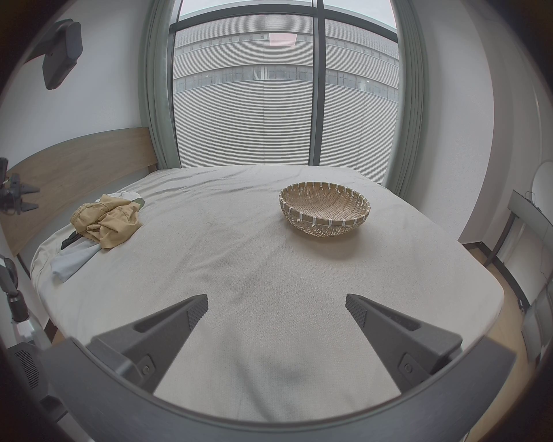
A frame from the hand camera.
Q1. Report the depth value at point (x=274, y=235).
A1. 0.403 metres

Q2. Between point (x=376, y=155) and point (x=193, y=189), what's closest to the camera?
A2. point (x=193, y=189)

Q3. Point (x=286, y=354) — depth?
A3. 0.163 metres

Q4. How far is point (x=304, y=153) from me, looking through this camera?
A4. 1.416 metres

Q5. What's the distance to point (x=287, y=87) from the camera position?
A5. 1.093 metres

Q6. What's the depth to point (x=399, y=205)?
A6. 0.601 metres

